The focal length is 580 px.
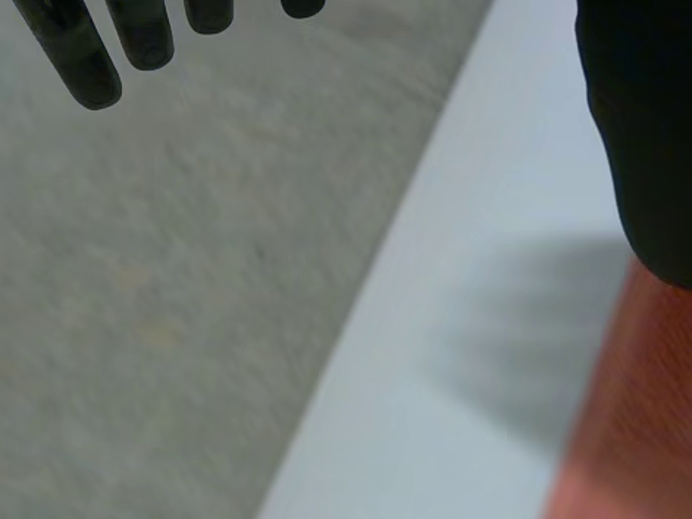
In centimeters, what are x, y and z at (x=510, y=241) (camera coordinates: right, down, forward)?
(9.0, -1.0, 32.0)

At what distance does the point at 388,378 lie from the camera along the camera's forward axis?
0.389m

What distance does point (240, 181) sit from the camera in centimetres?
51.2

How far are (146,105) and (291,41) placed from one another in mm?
144

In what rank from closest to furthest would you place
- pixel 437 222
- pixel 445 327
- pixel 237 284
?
1. pixel 445 327
2. pixel 437 222
3. pixel 237 284

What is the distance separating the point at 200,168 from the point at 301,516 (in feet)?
0.966

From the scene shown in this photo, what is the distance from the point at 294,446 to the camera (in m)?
0.518

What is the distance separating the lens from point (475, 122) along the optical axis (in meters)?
0.456

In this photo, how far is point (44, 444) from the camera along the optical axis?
479mm

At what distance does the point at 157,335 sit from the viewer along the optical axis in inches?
19.65

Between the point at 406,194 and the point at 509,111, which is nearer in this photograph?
the point at 509,111

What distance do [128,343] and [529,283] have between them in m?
0.351

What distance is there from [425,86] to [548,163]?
10.30 inches

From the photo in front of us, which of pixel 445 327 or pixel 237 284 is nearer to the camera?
pixel 445 327

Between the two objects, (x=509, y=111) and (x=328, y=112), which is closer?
(x=509, y=111)

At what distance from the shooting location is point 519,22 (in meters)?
0.466

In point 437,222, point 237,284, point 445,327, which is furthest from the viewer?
point 237,284

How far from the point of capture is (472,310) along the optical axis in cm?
32.6

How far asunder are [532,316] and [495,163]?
0.144 metres

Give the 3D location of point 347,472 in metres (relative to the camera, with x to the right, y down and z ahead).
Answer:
(0.000, 0.139, 0.383)

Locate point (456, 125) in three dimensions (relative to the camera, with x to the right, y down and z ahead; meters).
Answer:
(0.095, -0.116, 0.499)

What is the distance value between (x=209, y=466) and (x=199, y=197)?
239 mm

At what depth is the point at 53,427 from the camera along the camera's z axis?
0.480 m
